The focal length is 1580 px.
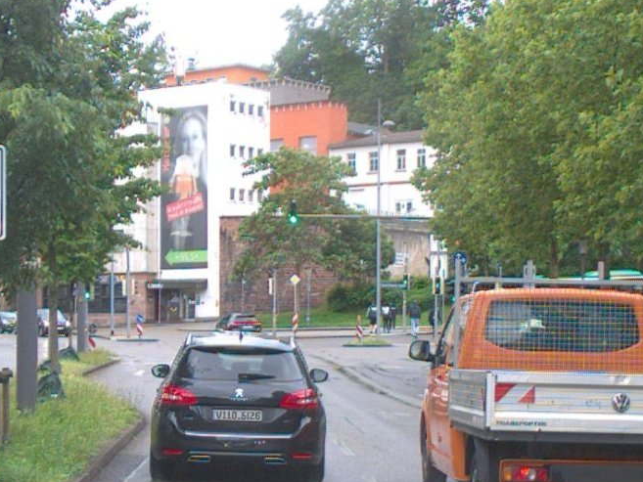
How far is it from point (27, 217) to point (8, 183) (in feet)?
6.63

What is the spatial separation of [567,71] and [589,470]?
68.5 feet

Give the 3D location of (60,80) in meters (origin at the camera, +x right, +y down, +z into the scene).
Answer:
(-2.62, -1.53, 15.84)

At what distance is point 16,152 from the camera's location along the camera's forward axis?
15.4m

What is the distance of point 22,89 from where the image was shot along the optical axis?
14236mm

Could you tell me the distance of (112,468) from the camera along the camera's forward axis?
56.2 ft

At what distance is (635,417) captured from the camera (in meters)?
11.3

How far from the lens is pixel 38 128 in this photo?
596 inches

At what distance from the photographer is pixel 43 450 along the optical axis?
15565 mm

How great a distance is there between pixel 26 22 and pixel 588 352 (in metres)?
6.42

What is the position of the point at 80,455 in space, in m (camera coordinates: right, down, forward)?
(-2.42, 2.05, 15.69)

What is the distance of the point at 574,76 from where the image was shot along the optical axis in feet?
103

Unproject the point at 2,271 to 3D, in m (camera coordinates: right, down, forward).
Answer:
(-3.33, 0.30, 16.37)

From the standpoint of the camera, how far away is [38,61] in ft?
51.6

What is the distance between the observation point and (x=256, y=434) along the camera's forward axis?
48.5 feet
